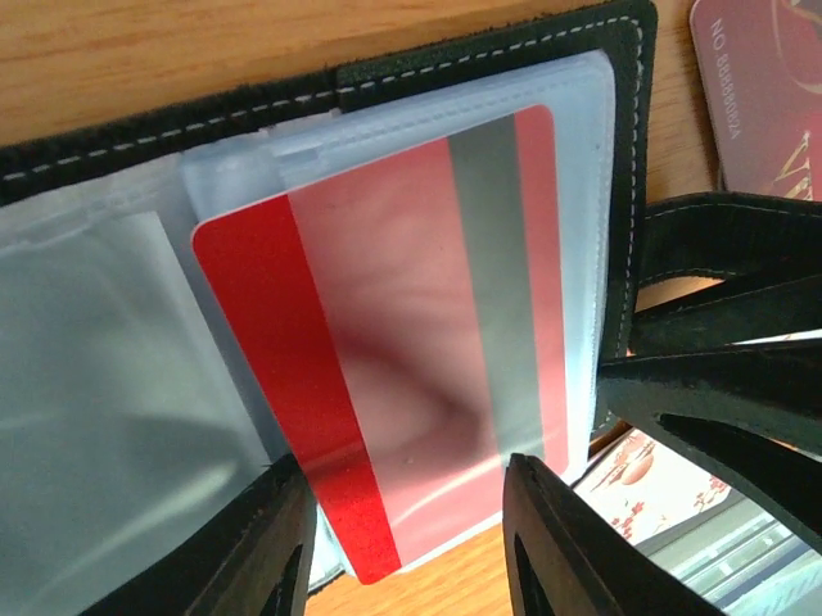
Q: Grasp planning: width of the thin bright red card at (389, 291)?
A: 5.5 cm.
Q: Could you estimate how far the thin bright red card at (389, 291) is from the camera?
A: 7.7 cm.
